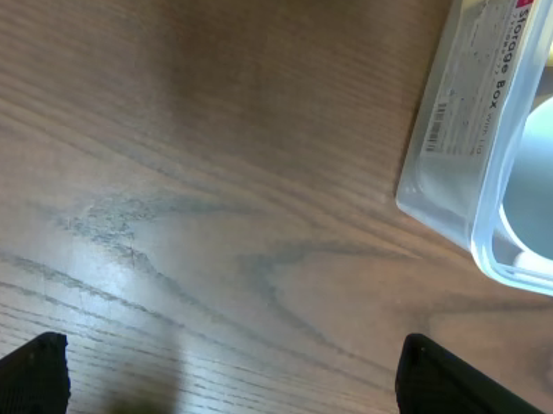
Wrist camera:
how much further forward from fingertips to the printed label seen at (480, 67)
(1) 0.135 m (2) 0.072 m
(1) 0.135 m
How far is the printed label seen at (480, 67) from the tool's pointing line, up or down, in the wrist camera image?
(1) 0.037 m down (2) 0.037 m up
(2) 0.037 m up
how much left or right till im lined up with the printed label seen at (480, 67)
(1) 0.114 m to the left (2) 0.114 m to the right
(2) 0.114 m to the right
